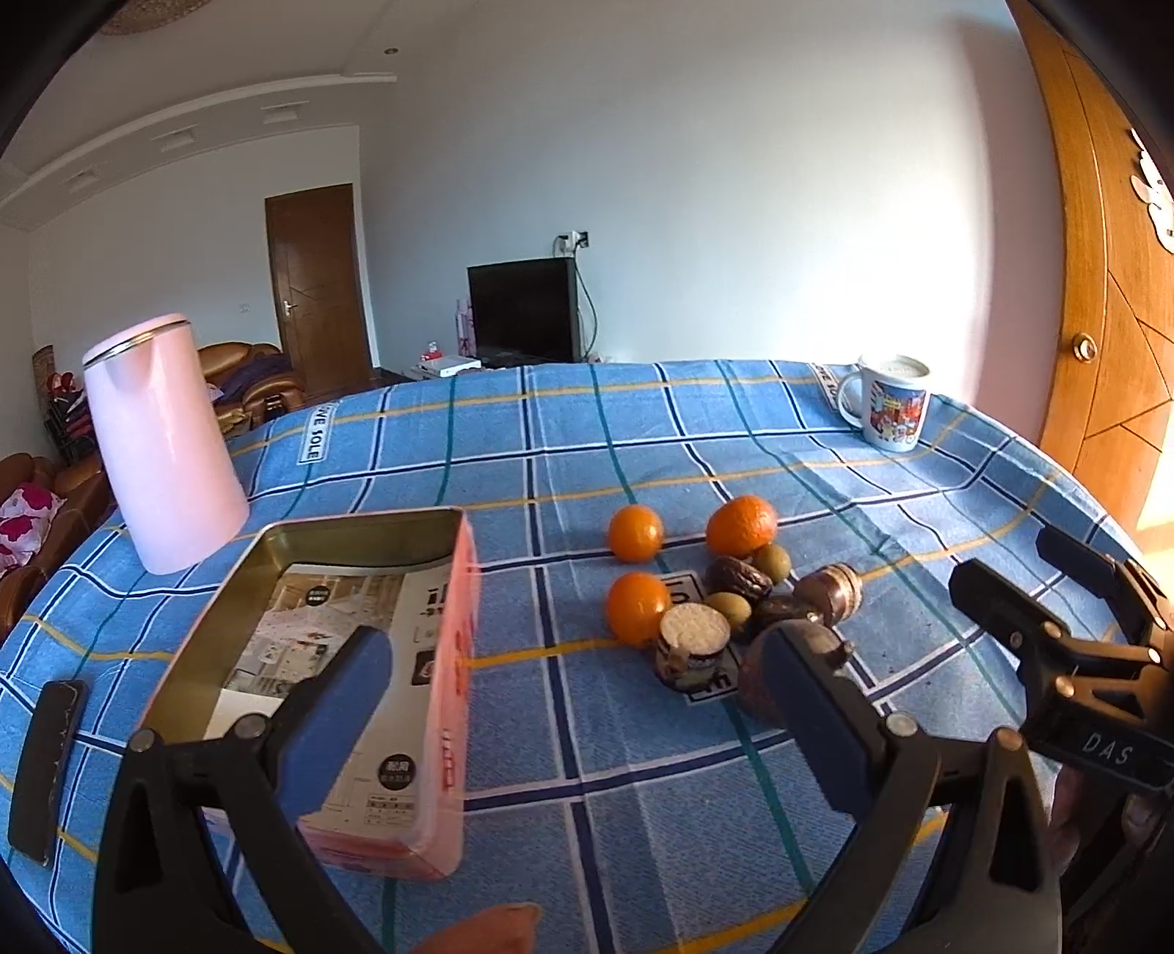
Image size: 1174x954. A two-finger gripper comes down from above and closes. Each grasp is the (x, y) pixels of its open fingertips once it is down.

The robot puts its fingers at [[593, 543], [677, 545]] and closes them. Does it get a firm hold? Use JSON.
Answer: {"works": true}

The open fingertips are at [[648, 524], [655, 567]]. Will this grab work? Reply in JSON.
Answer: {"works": true}

